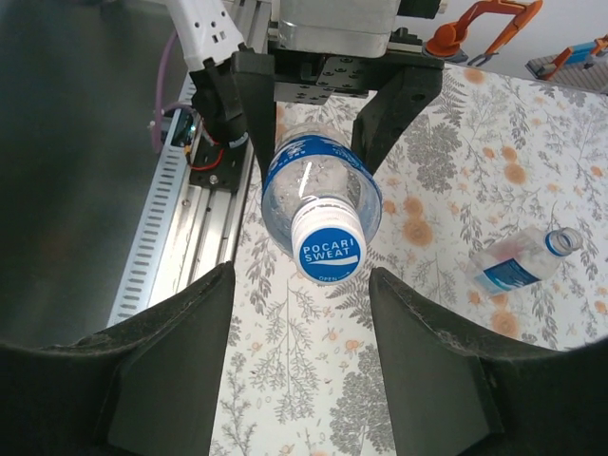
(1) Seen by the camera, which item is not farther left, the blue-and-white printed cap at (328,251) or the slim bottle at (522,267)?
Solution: the slim bottle
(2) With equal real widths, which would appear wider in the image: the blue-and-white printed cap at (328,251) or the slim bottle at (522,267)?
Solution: the blue-and-white printed cap
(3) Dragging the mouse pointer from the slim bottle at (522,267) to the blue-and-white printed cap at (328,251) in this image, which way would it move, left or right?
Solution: left
